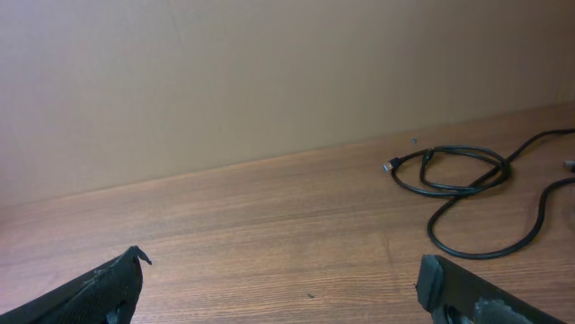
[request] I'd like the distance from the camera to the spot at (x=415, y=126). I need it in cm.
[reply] 59.8 centimetres
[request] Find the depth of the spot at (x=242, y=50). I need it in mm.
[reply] 553 millimetres
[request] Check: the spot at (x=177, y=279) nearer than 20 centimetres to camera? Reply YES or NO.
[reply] NO
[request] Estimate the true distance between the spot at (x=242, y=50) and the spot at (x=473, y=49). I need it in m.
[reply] 0.426 metres
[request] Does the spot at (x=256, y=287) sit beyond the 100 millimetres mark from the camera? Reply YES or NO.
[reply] YES
